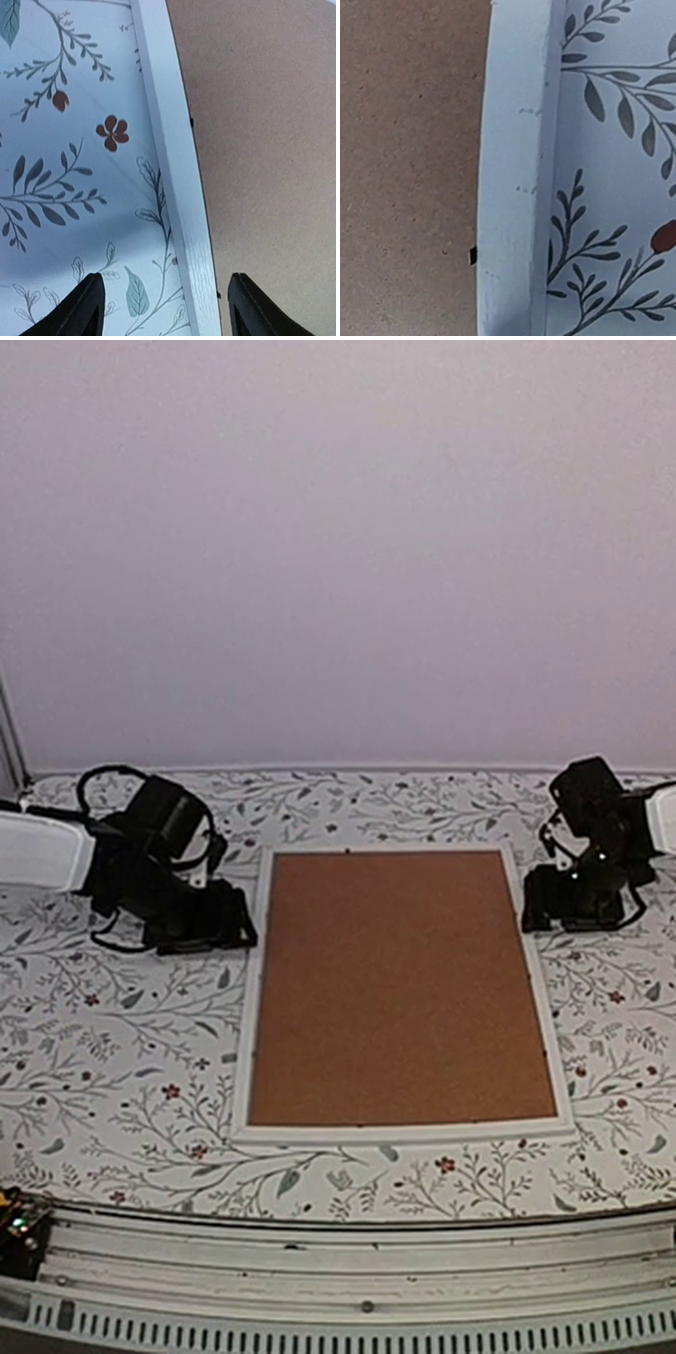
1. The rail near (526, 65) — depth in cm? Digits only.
9.2
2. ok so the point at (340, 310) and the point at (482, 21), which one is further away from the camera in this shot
point at (340, 310)
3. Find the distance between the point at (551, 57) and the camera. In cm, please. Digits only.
9.2
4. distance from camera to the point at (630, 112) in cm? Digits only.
9.8
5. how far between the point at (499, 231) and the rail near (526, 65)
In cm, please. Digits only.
4.0
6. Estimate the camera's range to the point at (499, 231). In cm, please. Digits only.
9.7
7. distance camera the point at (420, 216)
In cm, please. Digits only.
10.9
